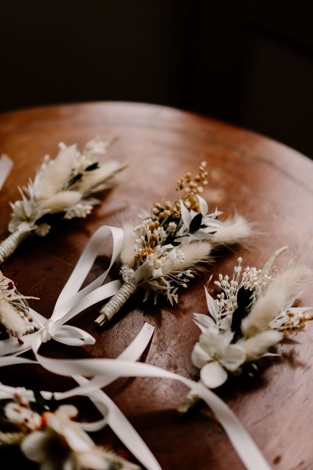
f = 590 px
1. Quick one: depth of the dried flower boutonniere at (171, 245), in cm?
Approx. 32.6 centimeters.
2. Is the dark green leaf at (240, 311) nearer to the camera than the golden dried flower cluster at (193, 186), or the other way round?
The dark green leaf.
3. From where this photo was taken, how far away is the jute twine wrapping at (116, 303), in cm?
Approx. 30.5 centimeters.
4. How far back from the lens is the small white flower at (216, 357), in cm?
Approx. 28.1 centimeters.
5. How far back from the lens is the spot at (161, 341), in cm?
Approx. 29.9 centimeters.
